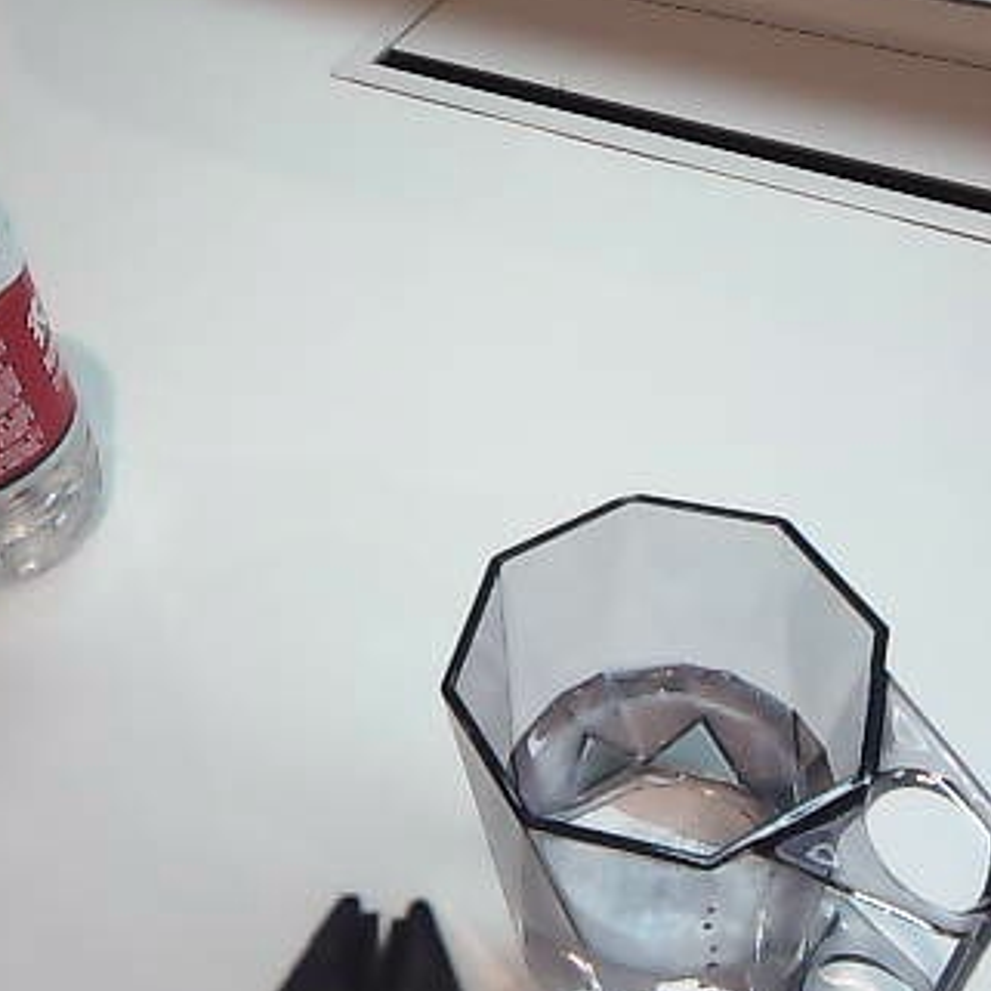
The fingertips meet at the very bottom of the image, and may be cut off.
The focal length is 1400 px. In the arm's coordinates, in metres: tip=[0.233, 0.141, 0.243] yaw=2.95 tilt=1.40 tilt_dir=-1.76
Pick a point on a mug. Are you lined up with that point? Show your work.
Mug: pixel (674, 761)
Spot straight below the gripper: below the picture
Offset right in the picture: about 0.035 m
Offset up in the picture: about 0.150 m
Picture right, in the arm's axes = (cos(yaw), sin(yaw)) = (cos(2.95), sin(2.95)) = (-0.982, 0.190)
Picture up, in the arm's axes = (-sin(yaw), cos(yaw)) = (-0.190, -0.982)
Move = offset right * picture right + offset up * picture up = 0.035 * (-0.982, 0.190) + 0.150 * (-0.190, -0.982) = (-0.063, -0.141) m
Target = tip + move = (0.233, 0.141) + (-0.063, -0.141) = (0.170, 0.000) m
Distance to move = sqrt((-0.063)^2 + (-0.141)^2) = 0.154 m
Lined up (within 0.02 m)? 0.154 >= 0.02, so no
